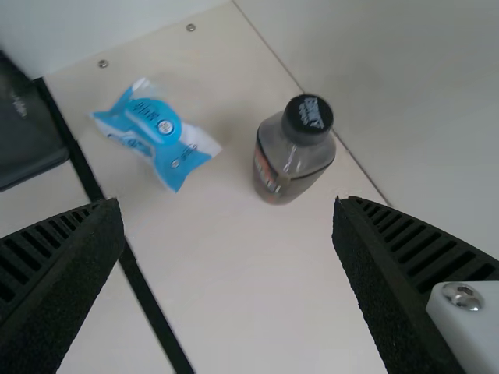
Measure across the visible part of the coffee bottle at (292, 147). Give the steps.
True size: about 7.3 cm
Edge pixels: (269, 117), (316, 178)
Size in the image = sqrt((316 - 269)^2 + (178 - 117)^2) = 77 px
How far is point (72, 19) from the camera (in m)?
0.376
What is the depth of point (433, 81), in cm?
27.0
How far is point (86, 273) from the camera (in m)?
0.087
